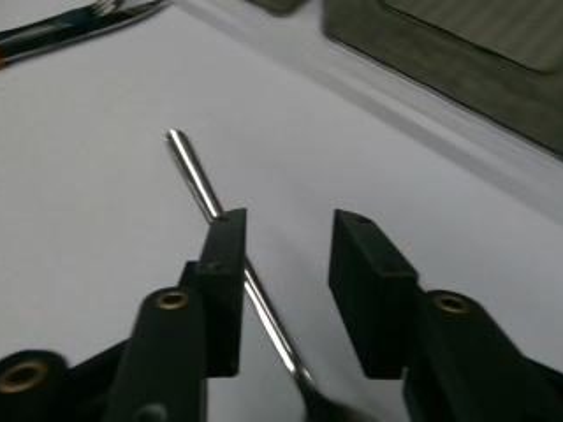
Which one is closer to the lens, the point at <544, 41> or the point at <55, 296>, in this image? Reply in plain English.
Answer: The point at <55, 296> is closest.
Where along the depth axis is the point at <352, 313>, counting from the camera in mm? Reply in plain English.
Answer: Depth: 86 mm.
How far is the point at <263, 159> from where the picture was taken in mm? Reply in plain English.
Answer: Somewhere near 178 mm.
